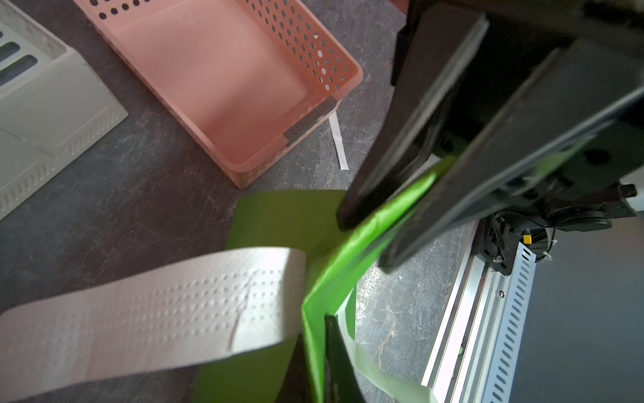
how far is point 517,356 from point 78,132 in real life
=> 24.7 inches
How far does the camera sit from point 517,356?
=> 13.1 inches
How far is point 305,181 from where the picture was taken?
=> 12.7 inches
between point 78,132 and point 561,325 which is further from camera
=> Point 561,325
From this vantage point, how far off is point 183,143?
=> 11.4 inches
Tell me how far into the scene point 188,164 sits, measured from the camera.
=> 11.2 inches
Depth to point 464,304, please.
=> 13.2 inches
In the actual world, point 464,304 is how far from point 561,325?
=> 7.4 inches
